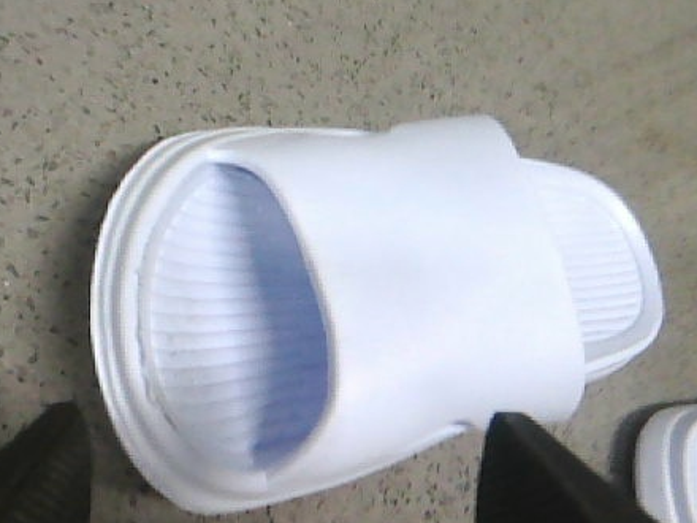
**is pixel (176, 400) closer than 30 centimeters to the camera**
Yes

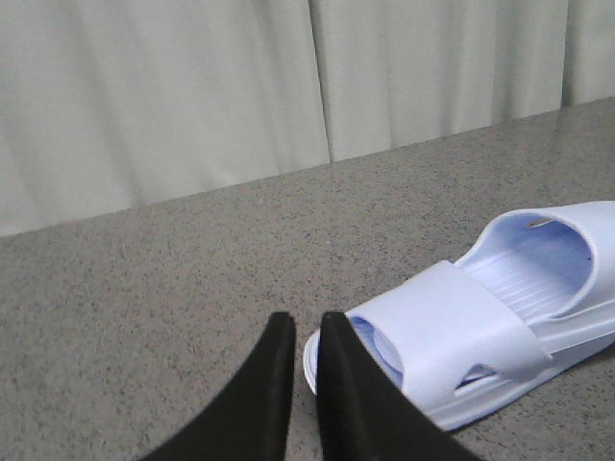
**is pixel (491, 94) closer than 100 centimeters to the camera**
Yes

